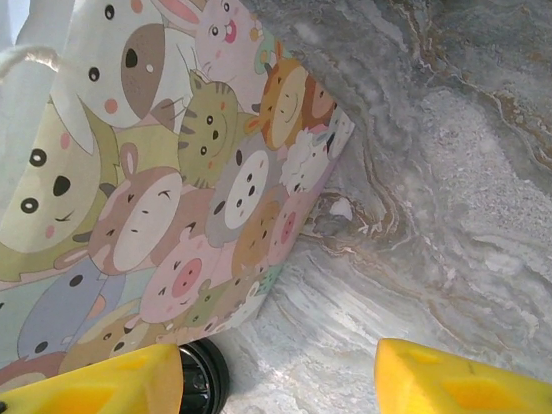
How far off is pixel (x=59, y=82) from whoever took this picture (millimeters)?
I'd estimate 118 mm.
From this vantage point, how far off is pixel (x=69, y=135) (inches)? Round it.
5 in from the camera.
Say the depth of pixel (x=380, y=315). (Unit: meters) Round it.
I'd say 0.33 m.
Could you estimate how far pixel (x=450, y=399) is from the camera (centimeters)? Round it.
I'd say 6 cm.
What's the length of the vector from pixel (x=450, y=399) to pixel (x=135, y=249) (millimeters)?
Somewhere around 147 mm.
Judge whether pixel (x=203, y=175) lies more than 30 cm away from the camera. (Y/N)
N.
